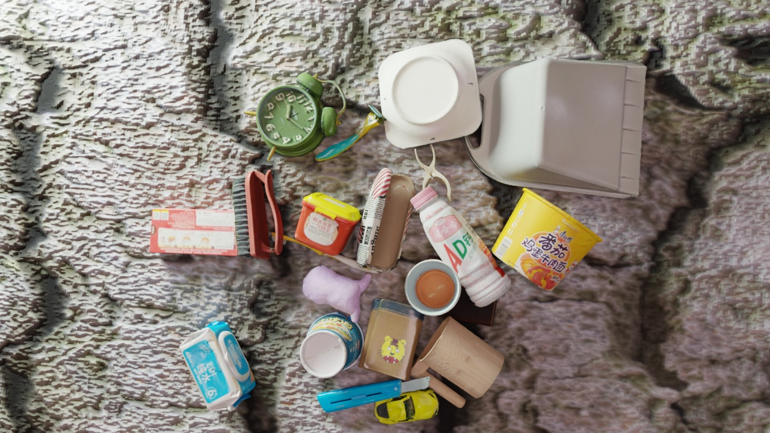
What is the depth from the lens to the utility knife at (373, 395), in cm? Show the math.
Opposite edges: (319, 403), (429, 382)
True span parallel to the image plane ~ 17.7 cm
Span in pixels = sqrt((429 - 319)**2 + (403 - 382)**2) = 112 px
Focal length ~ 550 px
Distance from the camera = focal length * true span / span in pixels = 550 * 17.7 / 112 = 86.9 cm
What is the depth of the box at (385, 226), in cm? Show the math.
Opposite edges: (398, 174), (373, 270)
True span parallel to the image plane ~ 15.7 cm
Span in pixels = sqrt((398 - 373)**2 + (270 - 174)**2) = 99 px
Distance from the camera = focal length * true span / span in pixels = 550 * 15.7 / 99 = 87.2 cm
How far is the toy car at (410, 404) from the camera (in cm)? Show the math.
Opposite edges: (374, 413), (438, 402)
True span parallel to the image plane ~ 10.4 cm
Span in pixels = sqrt((438 - 374)**2 + (413 - 402)**2) = 65 px
Distance from the camera = focal length * true span / span in pixels = 550 * 10.4 / 65 = 88.0 cm
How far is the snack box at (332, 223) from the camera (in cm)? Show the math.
Opposite edges: (303, 198), (357, 223)
True span parallel to the image plane ~ 9.6 cm
Span in pixels = sqrt((357 - 303)**2 + (223 - 198)**2) = 60 px
Distance from the camera = focal length * true span / span in pixels = 550 * 9.6 / 60 = 88.0 cm
